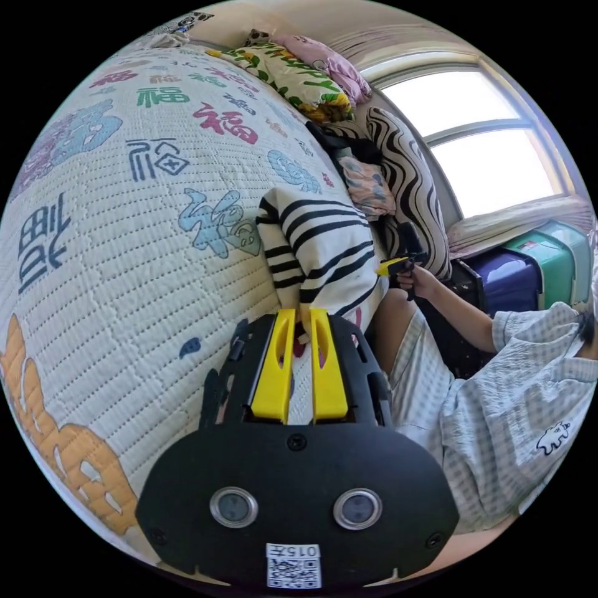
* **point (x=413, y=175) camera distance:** 48.5 cm.
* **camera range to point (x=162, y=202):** 9.6 cm.
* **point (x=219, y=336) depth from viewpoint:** 12.0 cm.
